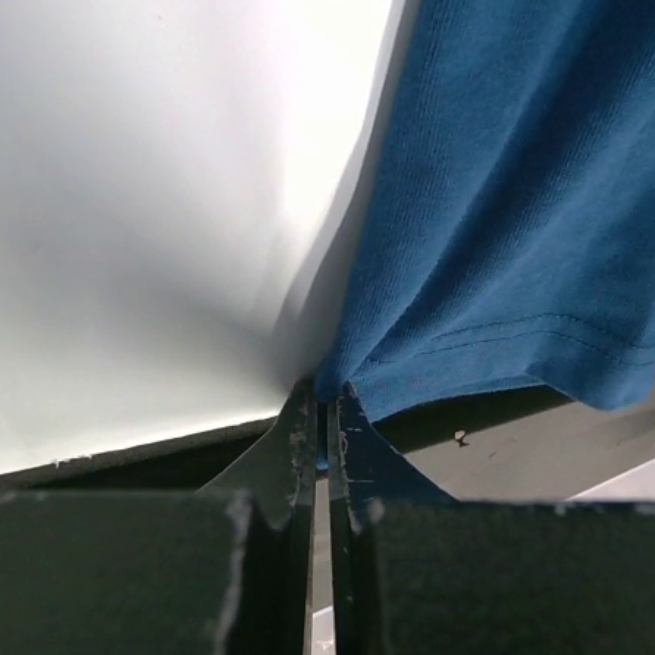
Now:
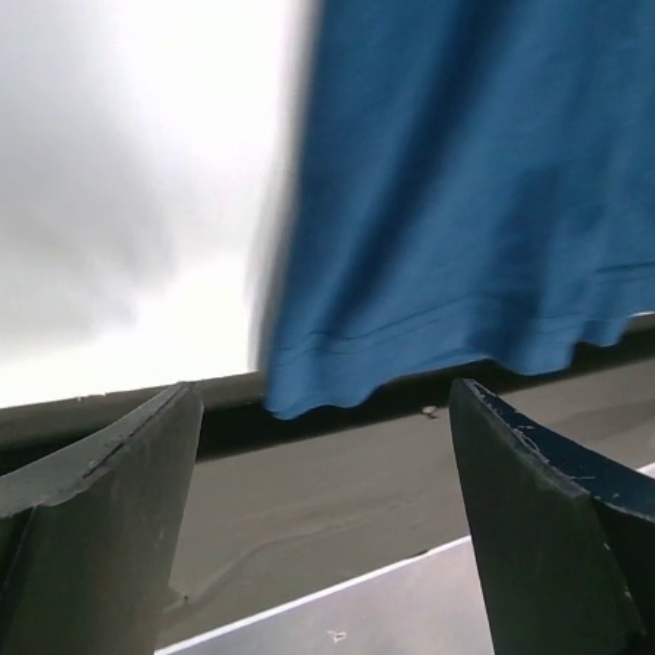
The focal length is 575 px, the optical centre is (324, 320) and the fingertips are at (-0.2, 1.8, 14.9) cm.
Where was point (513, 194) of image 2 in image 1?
[632, 198]
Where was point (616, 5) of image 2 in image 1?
out of view
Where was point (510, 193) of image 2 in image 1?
[630, 196]
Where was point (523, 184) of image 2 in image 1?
[647, 186]
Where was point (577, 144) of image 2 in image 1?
out of view
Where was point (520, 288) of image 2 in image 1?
[615, 310]
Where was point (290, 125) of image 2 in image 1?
[378, 106]
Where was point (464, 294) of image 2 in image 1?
[540, 313]
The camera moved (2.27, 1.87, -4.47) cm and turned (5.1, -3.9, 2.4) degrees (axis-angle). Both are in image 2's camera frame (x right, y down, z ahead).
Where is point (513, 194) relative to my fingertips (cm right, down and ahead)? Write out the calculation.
Same point in image 1: (632, 198)
Lens distortion: small
With the camera's turn undone = (632, 198) rotated by (-5.1, 3.9, -2.4) degrees = (674, 233)
Parallax in x = 674 − 513 = 161 px
Pixels from centre = 674 − 324 = 350 px
Depth = (focal length × move right − pixels from centre × move ahead) / parallax = (575 × 2.27 − 350 × (-4.47)) / 161 = (1305.25 − (-1564.5)) / 161 = 2869.75 / 161 = 17.8 cm
Right of the camera = (x − centre x) × depth / focal length = (513 − 324) × 17.8 / 575 = 5.9 cm
Down from the camera = (y − centre y) × depth / focal length = (194 − 320) × 17.8 / 575 = -3.9 cm
From the fingertips = (right, down, depth) − fingertips = (5.9, -3.9, 17.8) − (-0.2, 1.8, 14.9) = (6.1, -5.7, 2.9) cm
Between the fingers? no
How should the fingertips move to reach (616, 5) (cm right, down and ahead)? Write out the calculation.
Same point in image 1: out of view, so can't triangulate
Depth by eye ≈ 14.4 cm
Right of the camera = (x − centre x) × depth / focal length = (616 − 324) × 14.4 / 575 = 7.3 cm
Down from the camera = (y − centre y) × depth / focal length = (5 − 320) × 14.4 / 575 = -7.9 cm
From the fingertips = (right, down, depth) − fingertips = (7.3, -7.9, 14.4) − (-0.2, 1.8, 14.9) = (7.5, -9.7, -0.5) cm
Between the fingers? no
